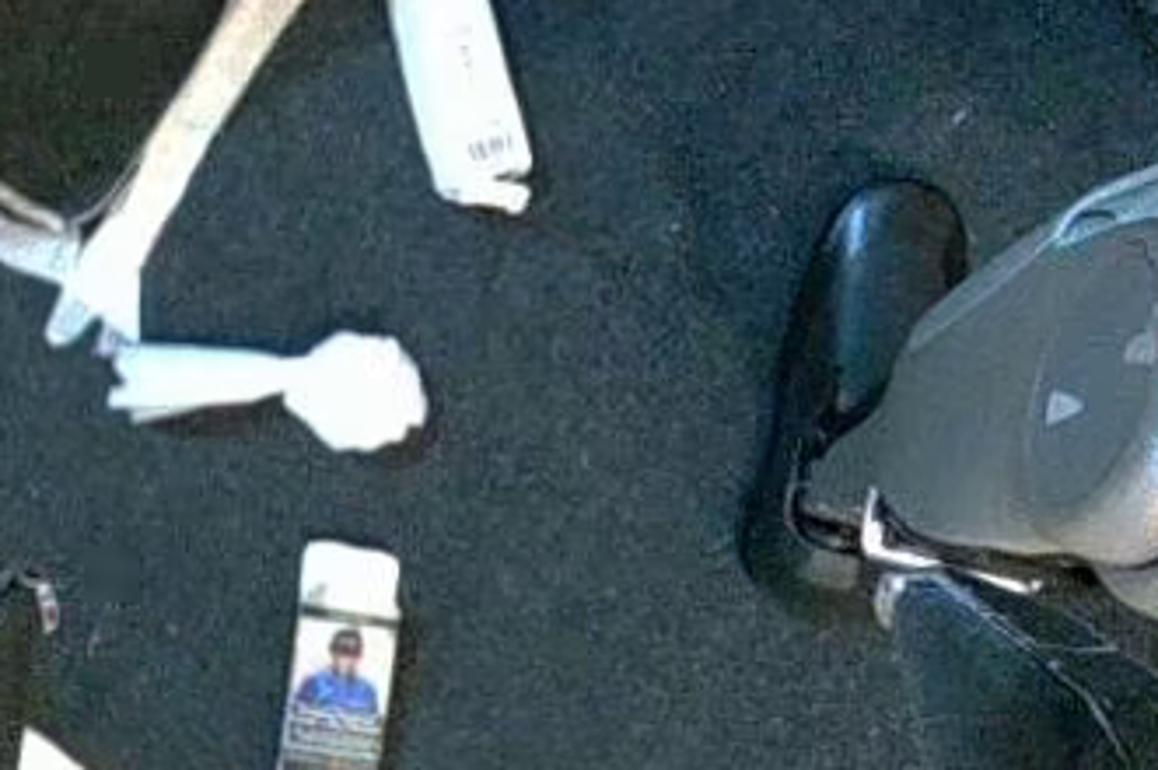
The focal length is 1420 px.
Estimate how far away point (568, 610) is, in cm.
67.9
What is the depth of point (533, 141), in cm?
63.9
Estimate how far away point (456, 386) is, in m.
0.66
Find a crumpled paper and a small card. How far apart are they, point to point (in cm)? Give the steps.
Crumpled paper: pixel (334, 386), depth ≈ 63.8 cm
Small card: pixel (348, 684), depth ≈ 67.3 cm
Difference across the image ≈ 14.0 cm
Depth difference = 67.3 - 63.8 = 3.5 cm
Total distance = sqrt(difference across the image^2 + depth difference^2) = sqrt(14.0^2 + 3.5^2) = 14.4 cm
